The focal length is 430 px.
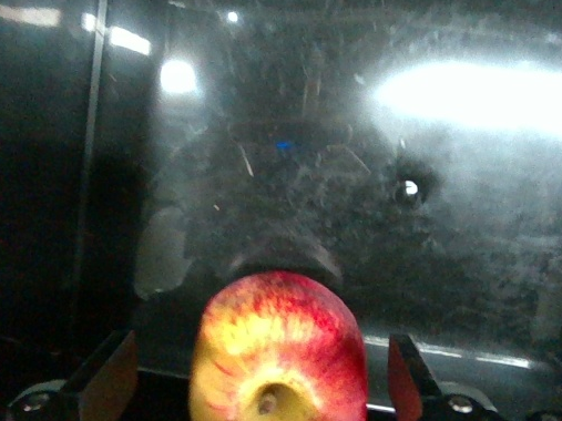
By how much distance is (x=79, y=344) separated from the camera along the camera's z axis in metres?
0.219

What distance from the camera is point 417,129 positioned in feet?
0.627

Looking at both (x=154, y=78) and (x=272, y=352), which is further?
(x=154, y=78)

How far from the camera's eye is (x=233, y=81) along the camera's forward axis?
0.194 m

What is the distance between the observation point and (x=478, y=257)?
200 millimetres

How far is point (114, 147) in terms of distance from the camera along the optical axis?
0.661 feet

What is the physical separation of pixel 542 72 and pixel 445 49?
4.5 cm

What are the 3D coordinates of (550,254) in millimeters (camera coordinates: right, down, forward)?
(126, 20, 198)

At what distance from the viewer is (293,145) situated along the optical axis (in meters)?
0.197

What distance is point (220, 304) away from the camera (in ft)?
0.538

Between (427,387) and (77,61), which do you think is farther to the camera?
(77,61)

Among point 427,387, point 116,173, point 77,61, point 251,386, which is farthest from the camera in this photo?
point 116,173

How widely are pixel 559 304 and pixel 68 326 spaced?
0.238m

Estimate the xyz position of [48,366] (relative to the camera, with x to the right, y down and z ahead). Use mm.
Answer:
(-109, 73, 204)

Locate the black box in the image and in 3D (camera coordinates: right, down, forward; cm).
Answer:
[430, 204], at (6.9, -0.3, 19.8)

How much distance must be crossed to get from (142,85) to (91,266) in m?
0.091

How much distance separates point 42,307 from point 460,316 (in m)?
0.191

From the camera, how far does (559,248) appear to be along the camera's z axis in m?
0.197

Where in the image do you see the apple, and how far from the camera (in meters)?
[278,370], 0.145 meters
